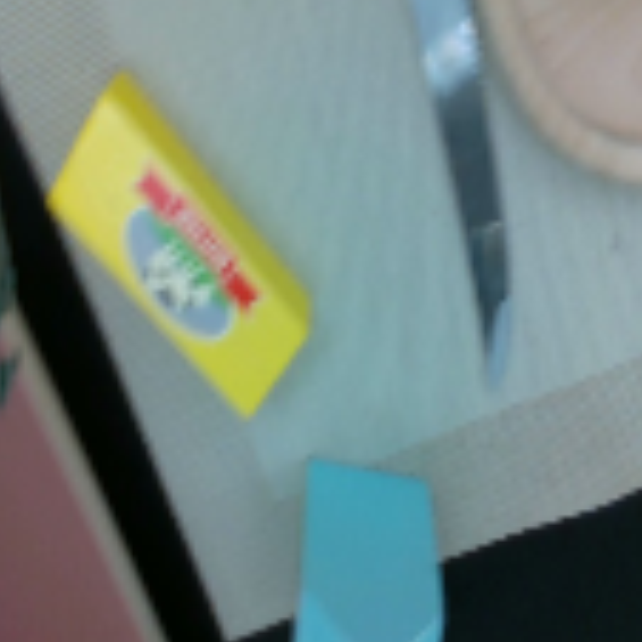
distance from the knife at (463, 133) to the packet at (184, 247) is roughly 94 mm
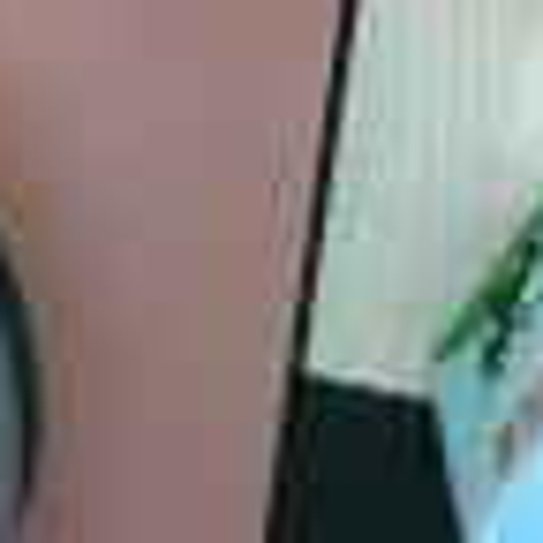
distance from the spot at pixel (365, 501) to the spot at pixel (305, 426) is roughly 28 mm
